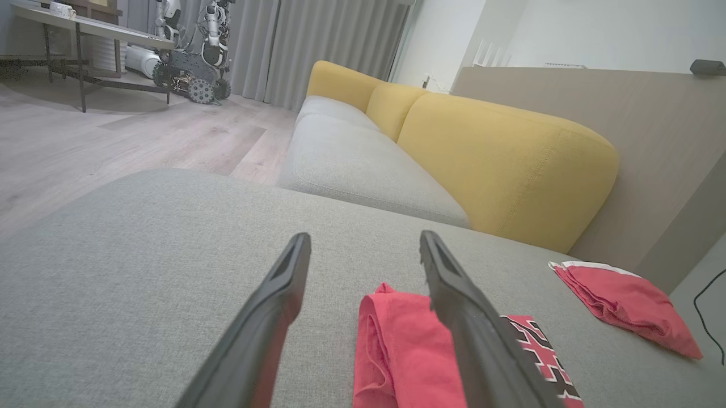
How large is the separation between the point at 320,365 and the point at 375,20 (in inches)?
152.79

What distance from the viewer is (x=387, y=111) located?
2027 millimetres

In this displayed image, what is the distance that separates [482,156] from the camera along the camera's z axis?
913 mm

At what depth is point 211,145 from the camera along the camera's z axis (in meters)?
1.606

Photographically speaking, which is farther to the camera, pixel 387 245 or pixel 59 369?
pixel 387 245

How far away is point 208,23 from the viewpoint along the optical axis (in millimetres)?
2261

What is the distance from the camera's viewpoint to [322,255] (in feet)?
1.147

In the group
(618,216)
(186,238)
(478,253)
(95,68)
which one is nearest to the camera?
(186,238)

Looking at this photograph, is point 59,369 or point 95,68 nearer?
point 59,369

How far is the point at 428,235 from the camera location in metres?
0.100

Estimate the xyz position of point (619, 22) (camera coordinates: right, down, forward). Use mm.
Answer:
(1112, -840, 1124)

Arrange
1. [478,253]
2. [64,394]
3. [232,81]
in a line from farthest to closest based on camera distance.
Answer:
[232,81] → [478,253] → [64,394]

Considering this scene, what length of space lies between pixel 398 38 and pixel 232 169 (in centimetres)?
295.4

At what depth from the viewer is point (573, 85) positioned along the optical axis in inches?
39.23

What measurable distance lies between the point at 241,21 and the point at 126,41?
77.79 inches

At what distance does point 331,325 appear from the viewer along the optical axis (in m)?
0.264

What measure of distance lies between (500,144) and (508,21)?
1.449 m

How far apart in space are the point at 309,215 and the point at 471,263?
268mm

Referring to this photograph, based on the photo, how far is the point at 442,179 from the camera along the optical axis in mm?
1117

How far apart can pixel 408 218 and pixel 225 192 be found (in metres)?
0.334

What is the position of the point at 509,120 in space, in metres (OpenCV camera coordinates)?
(0.459, -0.299, 0.860)

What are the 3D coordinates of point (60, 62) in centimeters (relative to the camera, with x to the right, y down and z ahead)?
(-208.3, -106.5, 177.4)

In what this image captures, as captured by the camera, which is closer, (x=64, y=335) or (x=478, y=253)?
(x=64, y=335)
